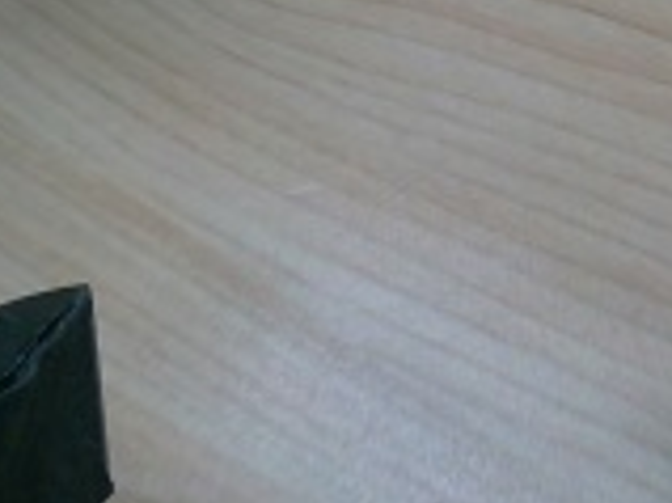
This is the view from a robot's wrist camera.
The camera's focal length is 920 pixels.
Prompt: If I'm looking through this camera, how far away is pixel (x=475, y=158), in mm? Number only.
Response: 144

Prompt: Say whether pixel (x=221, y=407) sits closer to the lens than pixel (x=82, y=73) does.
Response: Yes

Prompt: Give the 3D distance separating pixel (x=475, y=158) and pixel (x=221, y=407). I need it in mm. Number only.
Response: 54

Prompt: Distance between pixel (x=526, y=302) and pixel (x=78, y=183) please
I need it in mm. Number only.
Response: 74

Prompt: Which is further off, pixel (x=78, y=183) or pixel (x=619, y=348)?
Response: pixel (x=78, y=183)

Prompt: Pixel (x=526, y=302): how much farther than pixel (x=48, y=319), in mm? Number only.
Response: 44

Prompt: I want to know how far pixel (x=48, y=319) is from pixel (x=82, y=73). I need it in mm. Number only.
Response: 86

